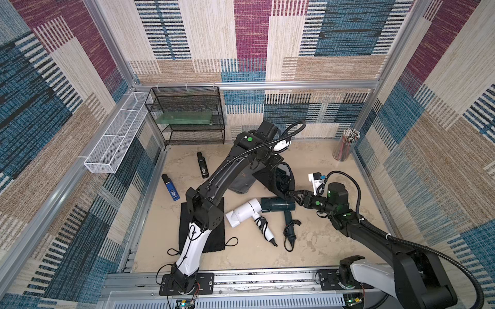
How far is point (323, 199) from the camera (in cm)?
74.1
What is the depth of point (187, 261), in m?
0.622
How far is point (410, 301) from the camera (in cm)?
42.0
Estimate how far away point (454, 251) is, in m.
0.645
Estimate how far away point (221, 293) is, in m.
0.735
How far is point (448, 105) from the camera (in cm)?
64.5
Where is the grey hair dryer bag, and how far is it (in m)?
(241, 183), 1.028 m
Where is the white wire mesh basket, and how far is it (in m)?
(107, 154), 0.720 m
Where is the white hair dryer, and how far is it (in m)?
(243, 210), 0.891 m
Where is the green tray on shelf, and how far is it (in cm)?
(187, 118), 108.5 cm
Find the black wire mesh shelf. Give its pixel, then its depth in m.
(183, 115), 1.089 m
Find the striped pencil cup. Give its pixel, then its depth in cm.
(342, 152), 108.0 cm
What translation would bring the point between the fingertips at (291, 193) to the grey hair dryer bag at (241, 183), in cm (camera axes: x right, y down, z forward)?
-22.6, -2.0, 18.4
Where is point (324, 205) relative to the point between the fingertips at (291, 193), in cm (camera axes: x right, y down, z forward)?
9.7, 2.4, -11.6
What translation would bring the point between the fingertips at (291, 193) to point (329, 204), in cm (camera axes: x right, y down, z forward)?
11.1, 2.0, -12.6
